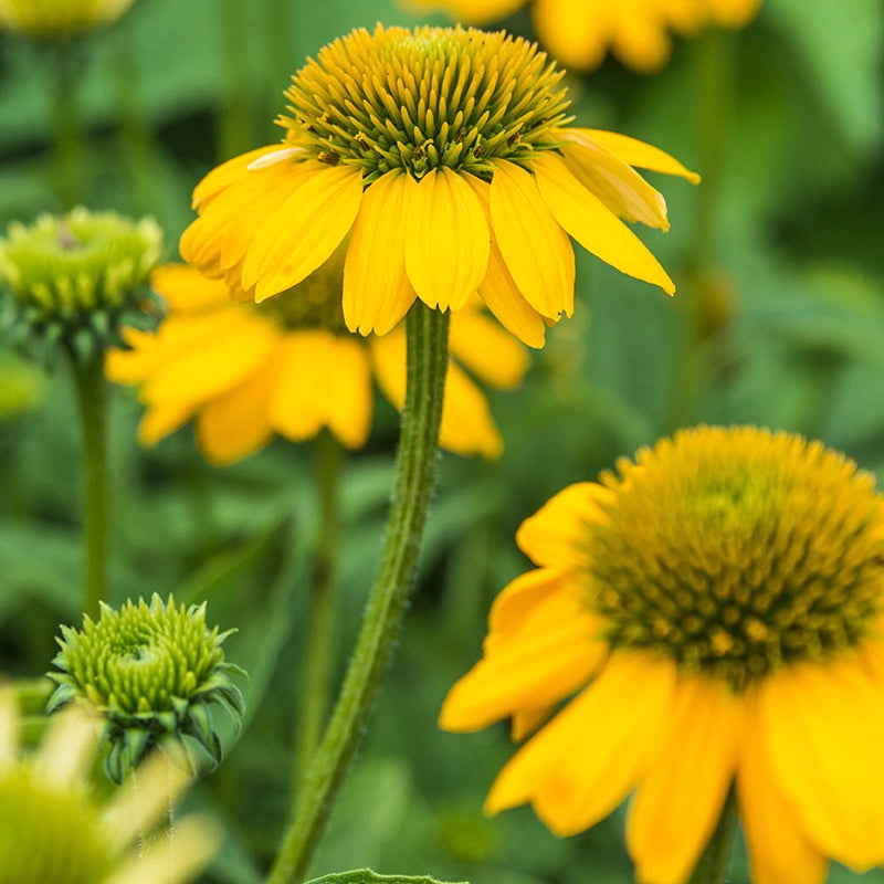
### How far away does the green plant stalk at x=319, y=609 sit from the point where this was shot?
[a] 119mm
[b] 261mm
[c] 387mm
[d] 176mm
c

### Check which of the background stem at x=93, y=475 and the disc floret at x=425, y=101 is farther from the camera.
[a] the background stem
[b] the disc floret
a

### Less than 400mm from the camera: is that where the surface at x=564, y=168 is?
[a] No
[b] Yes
b

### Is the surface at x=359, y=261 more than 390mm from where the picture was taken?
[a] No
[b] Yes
a

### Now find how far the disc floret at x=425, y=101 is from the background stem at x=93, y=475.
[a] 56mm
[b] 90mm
b

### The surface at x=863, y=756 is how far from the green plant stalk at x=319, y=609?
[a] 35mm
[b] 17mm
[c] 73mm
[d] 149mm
d

